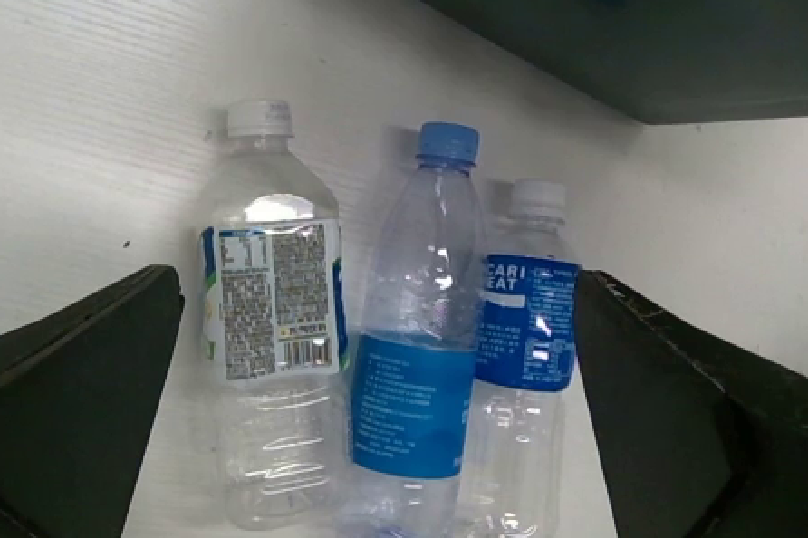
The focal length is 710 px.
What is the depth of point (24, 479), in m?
0.090
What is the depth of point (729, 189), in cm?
51.2
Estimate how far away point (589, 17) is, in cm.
34.5
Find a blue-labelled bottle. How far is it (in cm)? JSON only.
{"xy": [526, 361], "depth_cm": 37.6}
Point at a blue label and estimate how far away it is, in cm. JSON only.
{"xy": [413, 392], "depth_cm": 34.8}
